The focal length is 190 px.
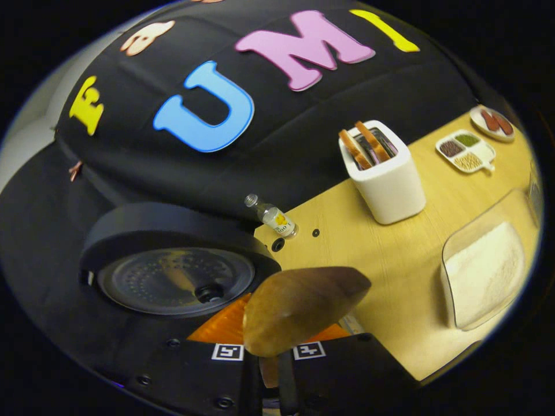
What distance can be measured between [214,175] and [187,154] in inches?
5.22

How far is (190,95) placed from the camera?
0.435 m

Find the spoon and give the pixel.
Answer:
[299, 309]

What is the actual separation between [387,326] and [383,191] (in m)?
0.286

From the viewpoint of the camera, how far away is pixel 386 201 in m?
0.319

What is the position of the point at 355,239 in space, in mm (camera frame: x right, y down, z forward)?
(192, 86, 422)

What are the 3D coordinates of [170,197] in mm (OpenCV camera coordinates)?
(-445, -54, 686)

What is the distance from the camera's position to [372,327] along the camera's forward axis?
9.52 inches

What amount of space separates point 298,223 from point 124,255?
0.562 meters

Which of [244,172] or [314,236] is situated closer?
[314,236]

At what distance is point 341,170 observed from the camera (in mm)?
624

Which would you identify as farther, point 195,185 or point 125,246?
point 195,185

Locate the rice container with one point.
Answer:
(483, 271)

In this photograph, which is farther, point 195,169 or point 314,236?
point 195,169

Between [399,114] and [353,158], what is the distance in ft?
1.293

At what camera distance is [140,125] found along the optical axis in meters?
0.476

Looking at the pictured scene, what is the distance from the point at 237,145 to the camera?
56.6cm

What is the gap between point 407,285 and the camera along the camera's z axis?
0.256 m

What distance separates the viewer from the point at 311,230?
1.828ft
